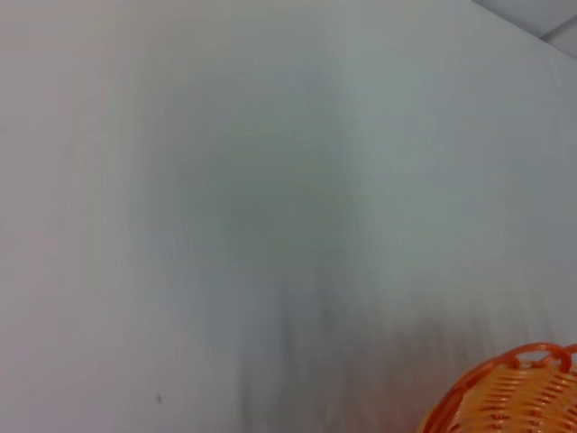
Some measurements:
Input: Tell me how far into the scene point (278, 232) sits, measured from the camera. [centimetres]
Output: 22.1 cm
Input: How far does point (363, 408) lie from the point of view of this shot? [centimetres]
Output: 21.6 cm
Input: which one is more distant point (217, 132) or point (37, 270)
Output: point (217, 132)
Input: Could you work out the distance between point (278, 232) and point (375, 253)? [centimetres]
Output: 5.4 cm
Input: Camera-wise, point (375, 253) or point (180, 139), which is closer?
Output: point (180, 139)
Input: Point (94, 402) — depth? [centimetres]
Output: 15.9 cm
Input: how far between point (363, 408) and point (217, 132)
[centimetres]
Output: 12.3 cm
